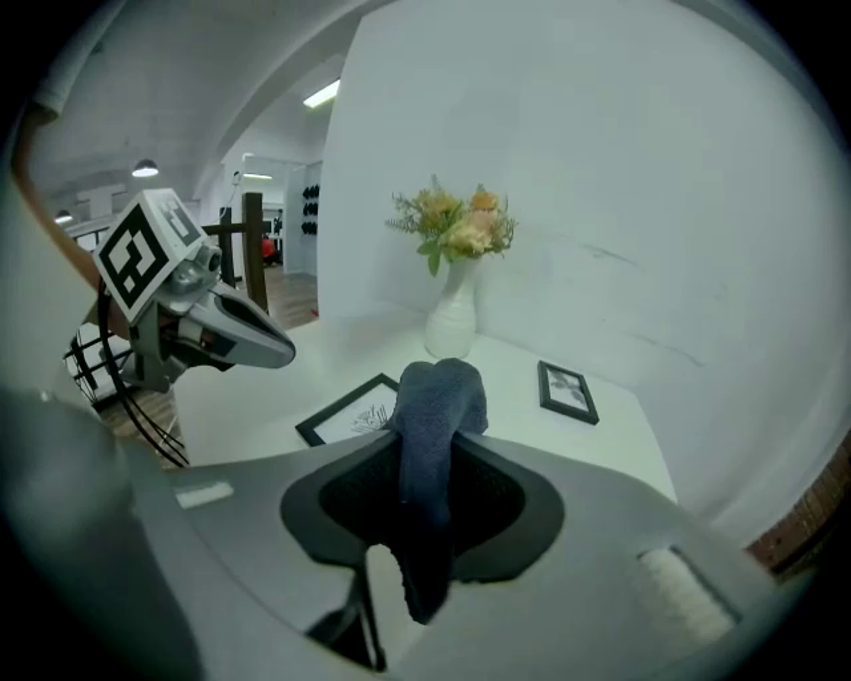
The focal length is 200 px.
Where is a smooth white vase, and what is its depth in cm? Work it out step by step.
Location: (450, 327)
Opposite edges: (434, 307), (476, 310)
Apparent span = sqrt((476 - 434)**2 + (310 - 307)**2) = 42 px
True span ~ 7.7 cm
Depth = focal length * true span / apparent span = 200 * 7.7 / 42 = 36.7 cm
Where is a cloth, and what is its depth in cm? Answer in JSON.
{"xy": [442, 401], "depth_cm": 10.3}
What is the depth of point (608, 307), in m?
0.372
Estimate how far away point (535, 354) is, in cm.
48.3
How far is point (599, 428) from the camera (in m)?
0.265
